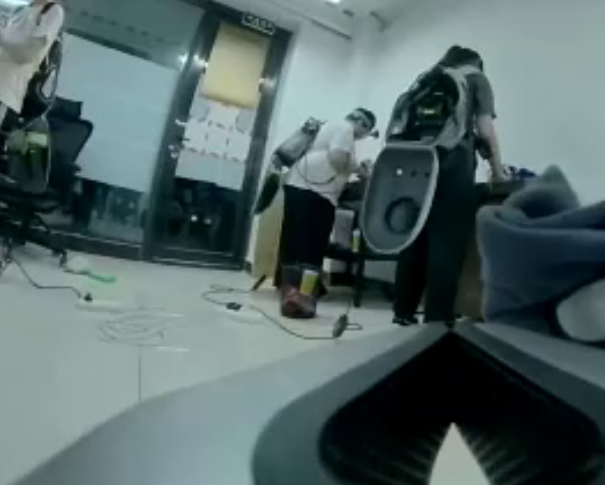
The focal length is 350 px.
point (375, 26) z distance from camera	3.21m
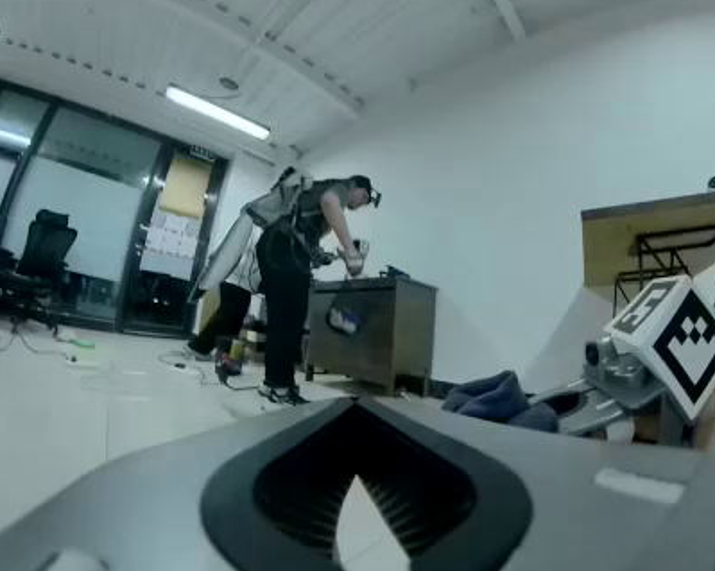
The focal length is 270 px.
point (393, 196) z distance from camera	2.18m
